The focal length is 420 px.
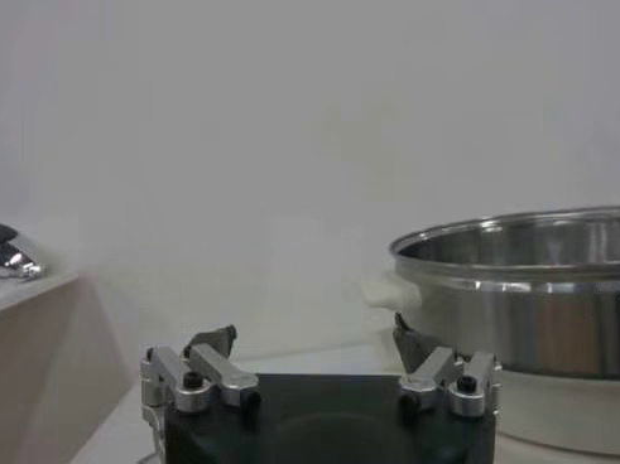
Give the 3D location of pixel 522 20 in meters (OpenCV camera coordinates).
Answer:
(0.342, -0.341, 0.673)

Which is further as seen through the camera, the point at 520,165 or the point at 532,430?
the point at 520,165

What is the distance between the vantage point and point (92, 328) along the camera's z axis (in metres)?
0.733

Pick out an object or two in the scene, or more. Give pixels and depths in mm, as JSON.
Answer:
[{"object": "steamer", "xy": [554, 296], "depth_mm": 268}]

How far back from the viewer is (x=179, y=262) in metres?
0.717

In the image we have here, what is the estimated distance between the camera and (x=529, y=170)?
0.702 meters

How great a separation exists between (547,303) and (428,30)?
0.550m

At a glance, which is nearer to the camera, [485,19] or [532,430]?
[532,430]

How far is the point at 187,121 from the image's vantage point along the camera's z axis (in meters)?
0.687

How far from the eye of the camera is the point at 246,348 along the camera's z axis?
0.734 meters

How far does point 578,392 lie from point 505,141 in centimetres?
51.7

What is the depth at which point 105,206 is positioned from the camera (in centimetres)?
70.5

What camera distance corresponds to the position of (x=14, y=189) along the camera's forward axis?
2.299 feet

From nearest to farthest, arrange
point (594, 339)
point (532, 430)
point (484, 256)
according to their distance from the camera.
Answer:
point (594, 339) < point (532, 430) < point (484, 256)

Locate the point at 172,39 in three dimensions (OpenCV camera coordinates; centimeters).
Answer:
(-22.5, -31.3, 67.0)

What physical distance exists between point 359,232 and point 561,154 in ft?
1.187

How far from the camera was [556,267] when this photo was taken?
0.871 feet

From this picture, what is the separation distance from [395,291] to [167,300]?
499mm
